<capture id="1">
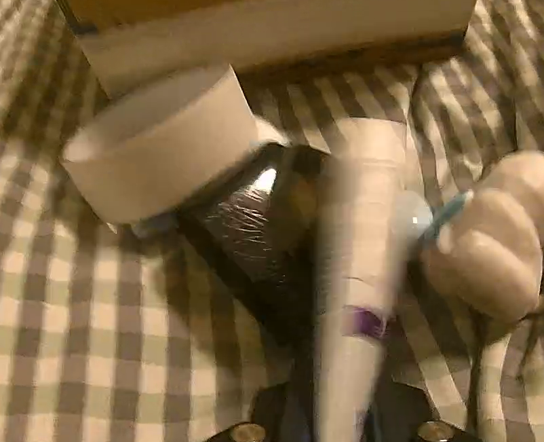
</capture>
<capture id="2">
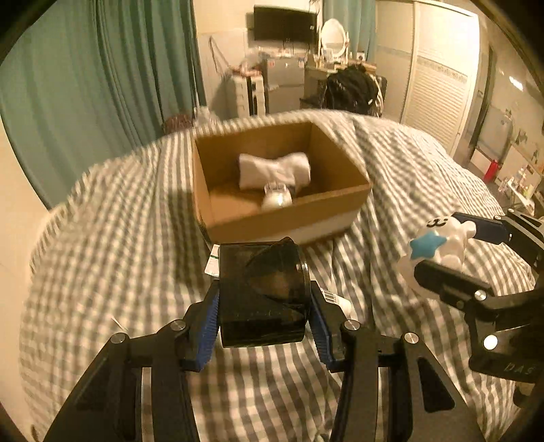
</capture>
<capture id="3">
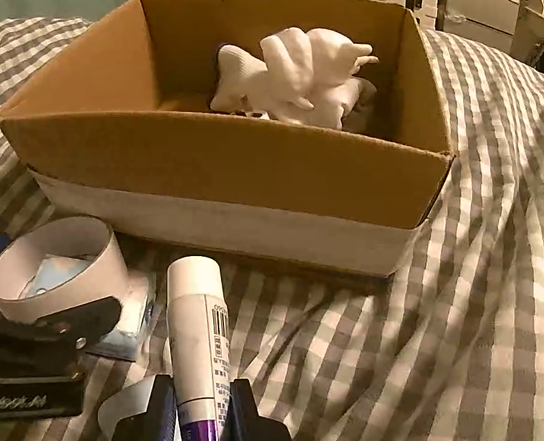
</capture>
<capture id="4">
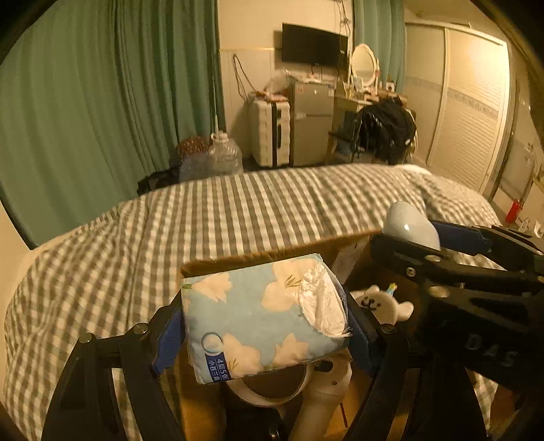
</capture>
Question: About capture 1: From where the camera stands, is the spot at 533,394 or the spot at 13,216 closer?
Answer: Should be the spot at 533,394.

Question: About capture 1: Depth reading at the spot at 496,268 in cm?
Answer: The spot at 496,268 sits about 11.2 cm away.

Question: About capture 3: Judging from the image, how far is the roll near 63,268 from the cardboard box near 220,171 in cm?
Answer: Approximately 11.4 cm.

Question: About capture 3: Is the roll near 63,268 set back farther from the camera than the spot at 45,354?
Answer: yes

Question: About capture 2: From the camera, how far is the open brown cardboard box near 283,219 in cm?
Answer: The camera is 23.0 cm from the open brown cardboard box near 283,219.

